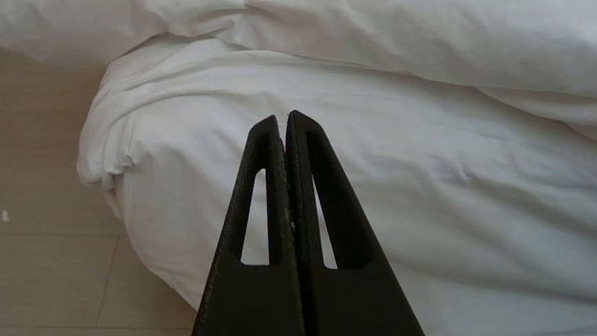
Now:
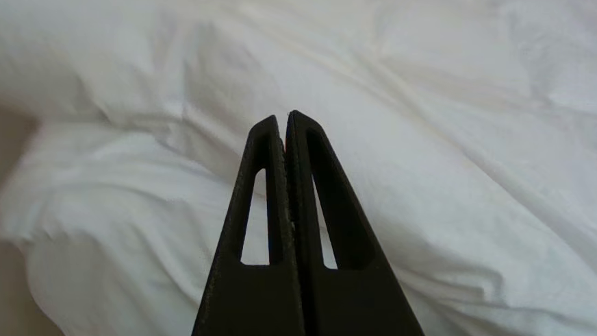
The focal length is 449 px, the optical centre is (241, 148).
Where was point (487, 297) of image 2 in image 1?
out of view
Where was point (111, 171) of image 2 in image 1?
[183, 80]
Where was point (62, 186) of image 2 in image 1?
[135, 106]
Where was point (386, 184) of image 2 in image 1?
out of view
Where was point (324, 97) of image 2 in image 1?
out of view
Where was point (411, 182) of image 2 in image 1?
out of view
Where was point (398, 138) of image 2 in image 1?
out of view
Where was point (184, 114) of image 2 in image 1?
out of view
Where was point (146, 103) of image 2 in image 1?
out of view
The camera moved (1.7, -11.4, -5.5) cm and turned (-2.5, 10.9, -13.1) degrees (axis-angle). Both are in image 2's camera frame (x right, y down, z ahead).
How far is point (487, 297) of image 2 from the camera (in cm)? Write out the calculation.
In image 1: out of view, so can't triangulate
Depth ≈ 37.1 cm
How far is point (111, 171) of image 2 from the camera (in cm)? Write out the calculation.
In image 1: (183, 80)
Lens distortion: small
Without the rotation = (183, 80) rotated by (2.5, -10.9, 13.1) degrees = (113, 35)
Disparity in y = 35 - 171 = -136 px
Pixels from centre = 35 - 148 = -113 px
Depth = (focal length · move down - pixels from centre · move ahead) / disparity = (449 · (-11.4) - (-113) · (-5.5)) / (-136) = (-5118.6 - 621.5) / (-136) = -5740.1 / (-136) = 42.2 cm
